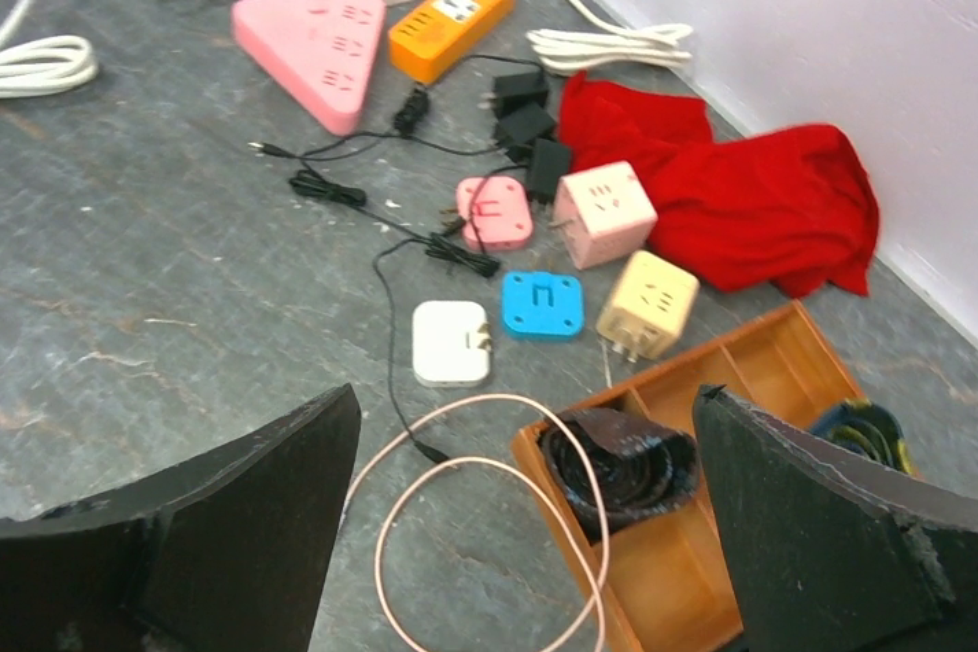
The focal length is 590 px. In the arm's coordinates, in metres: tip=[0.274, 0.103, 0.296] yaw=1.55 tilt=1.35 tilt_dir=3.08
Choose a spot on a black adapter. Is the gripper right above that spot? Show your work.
Black adapter: at (553, 154)
Going straight down, the gripper lands at: (443, 537)
Offset right in the image: about 0.070 m
Offset up in the image: about 0.311 m
Image right, in the arm's axes = (cos(yaw), sin(yaw)) = (cos(1.55), sin(1.55)) = (0.021, 1.000)
Image up, in the arm's axes = (-sin(yaw), cos(yaw)) = (-1.000, 0.021)
Move = offset right * image right + offset up * image up = 0.070 * (0.021, 1.000) + 0.311 * (-1.000, 0.021) = (-0.310, 0.077) m
Goal = tip + move = (0.274, 0.103) + (-0.310, 0.077) = (-0.036, 0.180) m
Length of the move = sqrt((-0.310)^2 + 0.077^2) = 0.319 m
Lined up (within 0.02 m)? 0.319 >= 0.02, so no
